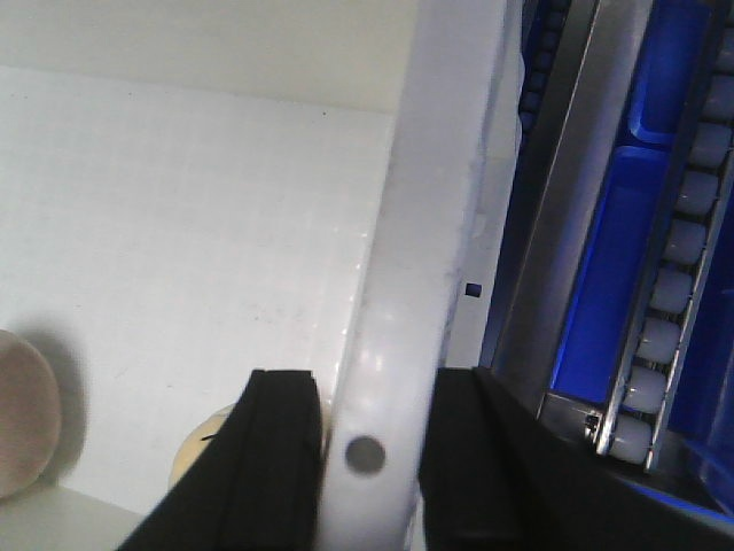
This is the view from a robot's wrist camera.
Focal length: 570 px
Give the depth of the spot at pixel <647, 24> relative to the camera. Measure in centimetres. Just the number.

39.9

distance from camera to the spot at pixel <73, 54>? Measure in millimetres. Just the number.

335

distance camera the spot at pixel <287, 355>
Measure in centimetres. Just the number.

33.2

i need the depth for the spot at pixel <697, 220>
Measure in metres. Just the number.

0.401

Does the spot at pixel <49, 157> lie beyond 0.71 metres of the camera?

nope

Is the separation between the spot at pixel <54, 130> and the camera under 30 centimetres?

nope

